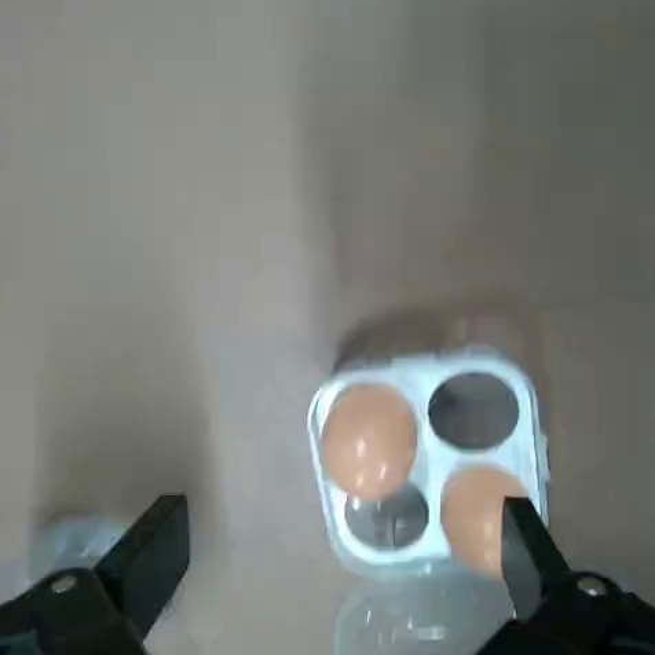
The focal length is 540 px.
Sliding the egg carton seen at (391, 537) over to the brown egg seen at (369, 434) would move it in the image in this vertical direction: up.
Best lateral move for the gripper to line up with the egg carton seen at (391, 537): right.
